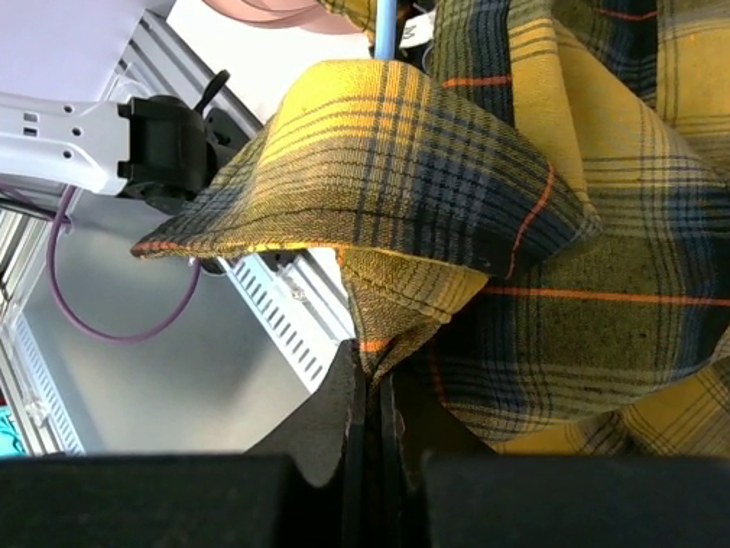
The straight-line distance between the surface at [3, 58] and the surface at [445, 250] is 29 inches.
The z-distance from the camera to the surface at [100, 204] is 29 inches.
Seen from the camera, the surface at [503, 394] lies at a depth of 5 inches.
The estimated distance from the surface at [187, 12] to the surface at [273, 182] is 26 inches.
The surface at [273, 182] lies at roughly 4 inches from the camera.
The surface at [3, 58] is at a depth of 25 inches.
